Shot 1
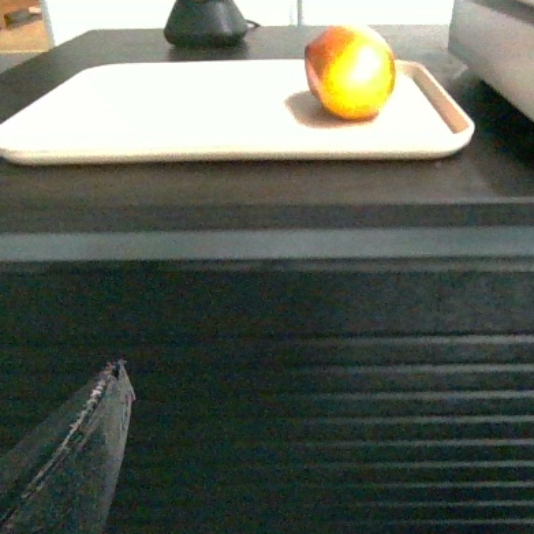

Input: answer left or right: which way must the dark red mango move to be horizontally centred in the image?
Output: left
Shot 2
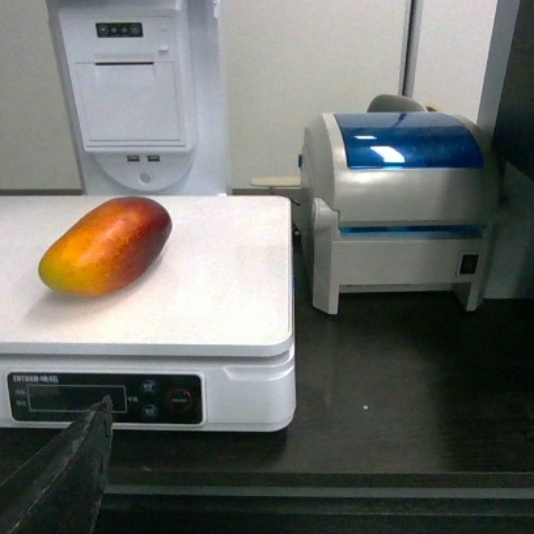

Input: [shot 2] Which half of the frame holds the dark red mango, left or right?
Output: left
